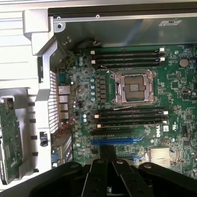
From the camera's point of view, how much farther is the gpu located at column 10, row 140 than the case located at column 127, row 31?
Estimated 1.7 inches.

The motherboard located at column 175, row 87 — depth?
Approximately 14.2 inches.

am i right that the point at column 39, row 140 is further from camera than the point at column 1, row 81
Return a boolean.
False

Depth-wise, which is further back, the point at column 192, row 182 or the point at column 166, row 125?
the point at column 166, row 125

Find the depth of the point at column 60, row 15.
About 8.1 inches.

